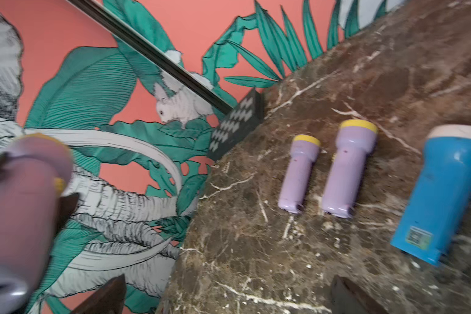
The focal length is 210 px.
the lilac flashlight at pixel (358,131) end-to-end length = 12.1 centimetres
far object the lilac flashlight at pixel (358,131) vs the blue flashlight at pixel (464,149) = the lilac flashlight
